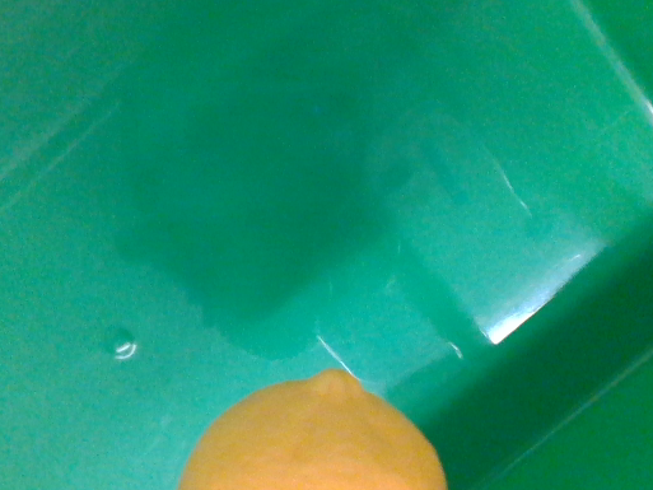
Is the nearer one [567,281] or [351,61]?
[351,61]

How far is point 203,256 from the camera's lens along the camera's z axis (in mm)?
237

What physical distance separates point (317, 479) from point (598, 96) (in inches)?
6.58

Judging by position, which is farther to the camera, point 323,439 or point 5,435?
point 5,435

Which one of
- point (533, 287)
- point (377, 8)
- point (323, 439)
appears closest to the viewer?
point (323, 439)

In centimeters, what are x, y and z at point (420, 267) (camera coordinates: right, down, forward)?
(3.0, 0.7, 24.6)

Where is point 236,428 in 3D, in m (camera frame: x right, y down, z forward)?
(-0.016, 0.033, 0.140)

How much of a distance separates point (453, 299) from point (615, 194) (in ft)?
0.199

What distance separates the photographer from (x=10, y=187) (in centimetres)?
22.6

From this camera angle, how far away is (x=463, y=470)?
10.26 inches

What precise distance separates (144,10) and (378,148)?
0.078m

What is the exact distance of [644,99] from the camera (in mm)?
244

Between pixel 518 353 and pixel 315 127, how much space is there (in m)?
0.099

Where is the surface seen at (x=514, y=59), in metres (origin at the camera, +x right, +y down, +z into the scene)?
(0.057, -0.056, 0.238)

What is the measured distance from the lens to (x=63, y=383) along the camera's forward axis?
0.239 meters

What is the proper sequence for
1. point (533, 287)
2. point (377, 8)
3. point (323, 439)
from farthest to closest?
point (533, 287), point (377, 8), point (323, 439)

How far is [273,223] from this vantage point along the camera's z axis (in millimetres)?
237

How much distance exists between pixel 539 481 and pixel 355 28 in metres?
0.153

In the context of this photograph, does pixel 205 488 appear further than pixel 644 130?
No

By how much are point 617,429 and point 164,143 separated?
0.166 m

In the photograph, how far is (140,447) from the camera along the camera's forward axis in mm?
246

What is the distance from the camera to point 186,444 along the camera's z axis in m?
0.248

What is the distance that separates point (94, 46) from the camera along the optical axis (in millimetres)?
221
